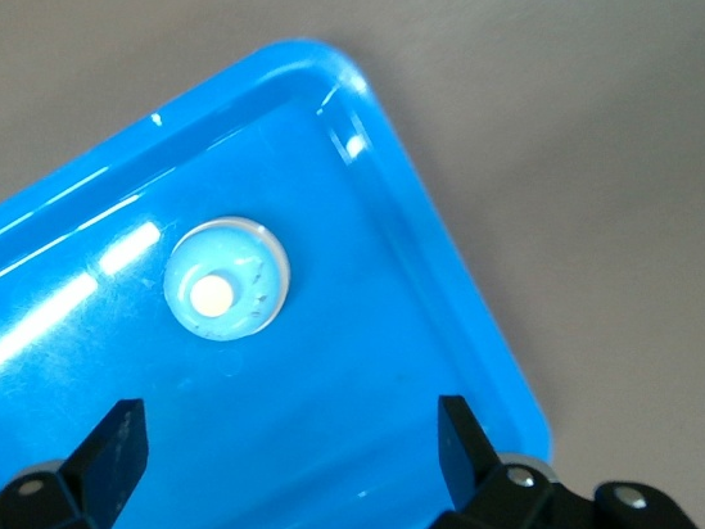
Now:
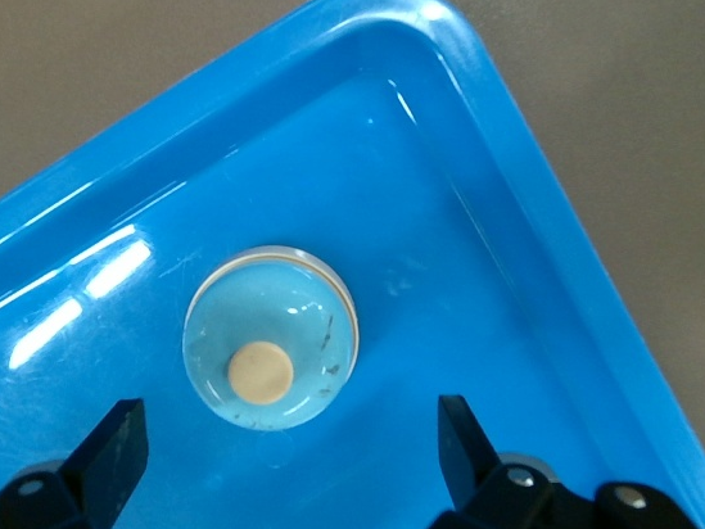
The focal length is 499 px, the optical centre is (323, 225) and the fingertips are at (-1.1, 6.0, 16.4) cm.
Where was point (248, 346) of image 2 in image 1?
[205, 279]
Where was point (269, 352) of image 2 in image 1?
[218, 284]
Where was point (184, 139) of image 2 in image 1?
[170, 140]
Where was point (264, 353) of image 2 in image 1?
[215, 284]
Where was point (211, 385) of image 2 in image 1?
[180, 306]
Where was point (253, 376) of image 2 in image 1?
[207, 299]
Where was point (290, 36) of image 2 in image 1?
[246, 72]
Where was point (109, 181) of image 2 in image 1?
[119, 167]
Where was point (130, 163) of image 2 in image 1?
[137, 154]
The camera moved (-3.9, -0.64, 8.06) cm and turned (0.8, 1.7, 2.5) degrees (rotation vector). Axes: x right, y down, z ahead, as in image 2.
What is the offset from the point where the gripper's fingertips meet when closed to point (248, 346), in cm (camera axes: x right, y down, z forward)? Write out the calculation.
Match in image 1: (205, 279)
Lens distortion: small
Corrected for the turn = (205, 279) rotated by (-0.8, -1.7, -2.5) degrees = (192, 292)
Disparity in x = 192 − 248 = -56 px
Pixels from centre = 192 − 323 = -131 px
Depth = (focal length × move right − pixels from centre × move ahead) ÷ disparity = (499 × (-3.9) − (-131) × 8.06) ÷ (-56) = (-1946.1 − (-1055.86)) ÷ (-56) = -890.24 ÷ (-56) = 15.9 cm
Right of the camera = (x − centre x) × depth ÷ focal length = (248 − 323) × 15.9 ÷ 499 = -2.4 cm
Down from the camera = (y − centre y) × depth ÷ focal length = (346 − 225) × 15.9 ÷ 499 = 3.9 cm
From the fingertips = (right, down, depth) − fingertips = (-2.4, 3.9, 15.9) − (-1.1, 6.0, 16.4) = (-1.3, -2.1, -0.5) cm
Is that point where the fingertips would close? no
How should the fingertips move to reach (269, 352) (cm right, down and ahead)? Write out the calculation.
Match in image 1: (218, 284)
Lens distortion: small
Corrected for the turn = (218, 284) rotated by (-0.8, -1.7, -2.5) degrees = (205, 296)
Disparity in x = 205 − 269 = -64 px
Pixels from centre = 205 − 323 = -118 px
Depth = (focal length × move right − pixels from centre × move ahead) ÷ disparity = (499 × (-3.9) − (-118) × 8.06) ÷ (-64) = (-1946.1 − (-951.08)) ÷ (-64) = -995.02 ÷ (-64) = 15.5 cm
Right of the camera = (x − centre x) × depth ÷ focal length = (269 − 323) × 15.5 ÷ 499 = -1.7 cm
Down from the camera = (y − centre y) × depth ÷ focal length = (352 − 225) × 15.5 ÷ 499 = 3.9 cm
From the fingertips = (right, down, depth) − fingertips = (-1.7, 3.9, 15.5) − (-1.1, 6.0, 16.4) = (-0.6, -2.1, -0.9) cm
Is that point where the fingertips would close? no
